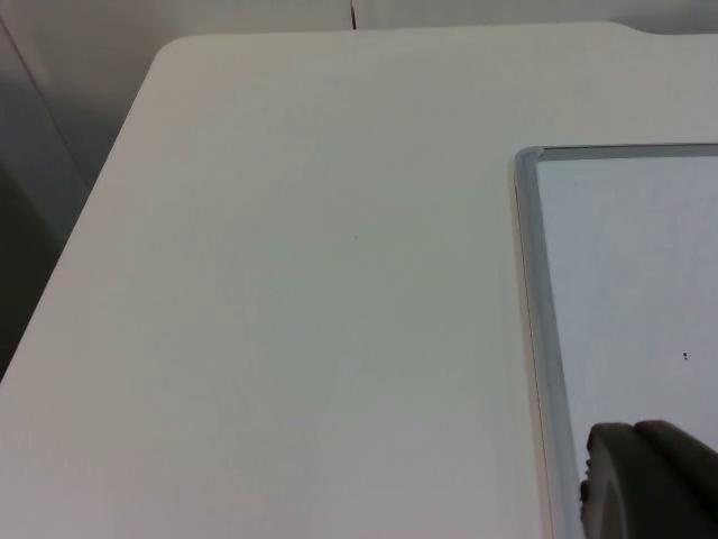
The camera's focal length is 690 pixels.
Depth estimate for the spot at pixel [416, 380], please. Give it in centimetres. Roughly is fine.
Around 44 centimeters.
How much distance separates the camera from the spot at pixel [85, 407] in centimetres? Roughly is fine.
Somewhere near 44 centimeters.
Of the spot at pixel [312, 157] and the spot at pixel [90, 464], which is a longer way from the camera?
The spot at pixel [312, 157] is deeper.
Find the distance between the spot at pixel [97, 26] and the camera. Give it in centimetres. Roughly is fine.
Depth: 76 centimeters.
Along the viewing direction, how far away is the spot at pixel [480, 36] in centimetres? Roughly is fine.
71 centimeters from the camera.
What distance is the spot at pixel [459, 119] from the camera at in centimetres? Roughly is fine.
Its depth is about 62 centimeters.
